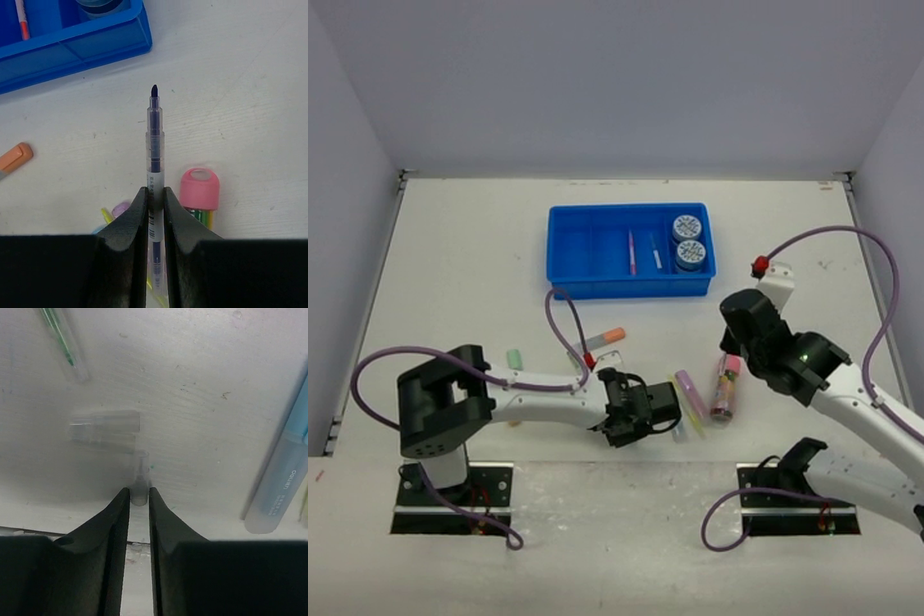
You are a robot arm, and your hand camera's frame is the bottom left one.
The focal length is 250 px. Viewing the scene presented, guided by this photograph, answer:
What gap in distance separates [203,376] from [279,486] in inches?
3.32

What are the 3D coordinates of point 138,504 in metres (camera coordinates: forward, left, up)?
(0.157, 0.010, -0.027)

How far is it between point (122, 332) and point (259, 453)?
102 millimetres

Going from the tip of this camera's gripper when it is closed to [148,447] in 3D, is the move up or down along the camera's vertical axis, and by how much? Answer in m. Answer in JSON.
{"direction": "up", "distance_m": 0.033}

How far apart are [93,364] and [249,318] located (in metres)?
0.07

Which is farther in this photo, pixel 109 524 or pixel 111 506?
pixel 111 506

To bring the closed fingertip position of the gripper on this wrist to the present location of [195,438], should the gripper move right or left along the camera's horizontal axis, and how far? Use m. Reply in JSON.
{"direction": "right", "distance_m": 0.033}

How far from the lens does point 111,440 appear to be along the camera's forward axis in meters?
0.13

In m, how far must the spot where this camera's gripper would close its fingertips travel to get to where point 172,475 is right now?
0.03

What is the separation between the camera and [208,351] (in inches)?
4.48

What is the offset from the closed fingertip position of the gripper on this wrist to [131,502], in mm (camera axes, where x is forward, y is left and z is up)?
(8, 3, 1)

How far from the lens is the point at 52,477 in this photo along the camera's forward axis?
136mm

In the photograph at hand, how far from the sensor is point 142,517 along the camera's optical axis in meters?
0.16

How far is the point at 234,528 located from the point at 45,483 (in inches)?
5.26

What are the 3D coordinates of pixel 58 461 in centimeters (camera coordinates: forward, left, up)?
(13.1, 5.1, 0.0)

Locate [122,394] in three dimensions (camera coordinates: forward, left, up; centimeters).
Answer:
(11.8, 1.5, 3.2)

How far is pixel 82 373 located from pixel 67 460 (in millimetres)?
47

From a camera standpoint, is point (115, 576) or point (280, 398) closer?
point (115, 576)

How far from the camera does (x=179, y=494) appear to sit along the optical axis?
0.518 feet

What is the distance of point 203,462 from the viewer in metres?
0.15

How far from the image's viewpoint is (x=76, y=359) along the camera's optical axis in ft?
0.35

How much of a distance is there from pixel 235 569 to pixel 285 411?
0.13m

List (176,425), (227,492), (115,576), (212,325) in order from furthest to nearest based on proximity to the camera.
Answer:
(227,492), (176,425), (212,325), (115,576)

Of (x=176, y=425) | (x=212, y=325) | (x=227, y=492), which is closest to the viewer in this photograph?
(x=212, y=325)

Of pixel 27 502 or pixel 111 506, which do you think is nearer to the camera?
pixel 111 506

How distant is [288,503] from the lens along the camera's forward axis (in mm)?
163

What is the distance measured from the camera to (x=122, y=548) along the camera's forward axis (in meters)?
0.11
